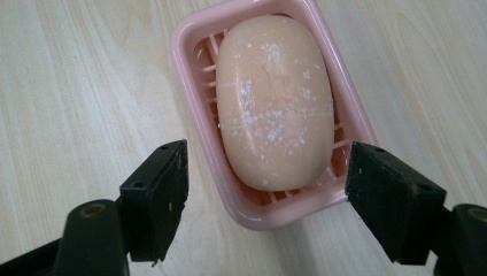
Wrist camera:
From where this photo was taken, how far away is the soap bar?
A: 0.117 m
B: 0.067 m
A
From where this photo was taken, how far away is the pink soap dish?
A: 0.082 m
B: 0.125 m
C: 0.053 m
B
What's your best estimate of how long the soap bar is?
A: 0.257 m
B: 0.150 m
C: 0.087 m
C
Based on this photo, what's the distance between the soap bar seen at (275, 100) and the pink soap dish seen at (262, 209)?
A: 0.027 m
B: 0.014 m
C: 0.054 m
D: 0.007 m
C
